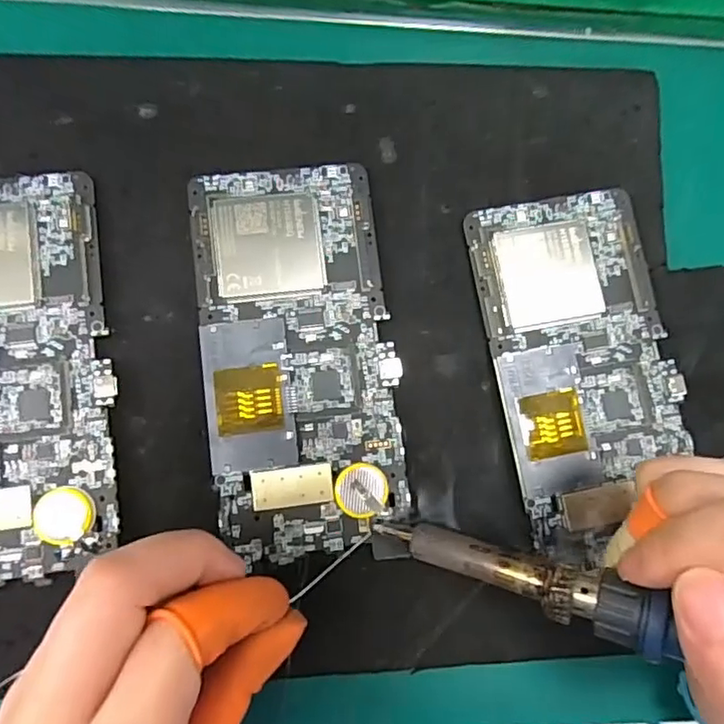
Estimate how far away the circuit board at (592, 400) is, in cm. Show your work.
Edges: (518, 204), (598, 564)
Actual size ≈ 15.0 cm
Apparent size = √((598 − 518)² + (564 − 204)²) = 369 px
Focal length ≈ 580 px
Distance = focal length × actual size ÷ apparent size = 580 × 15.0 ÷ 369 = 23.6 cm
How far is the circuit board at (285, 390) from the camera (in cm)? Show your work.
Edges: (282, 170), (313, 554)
Actual size ≈ 15.1 cm
Apparent size = √((313 − 282)² + (554 − 170)²) = 385 px
Distance = focal length × actual size ÷ apparent size = 580 × 15.1 ÷ 385 = 22.7 cm
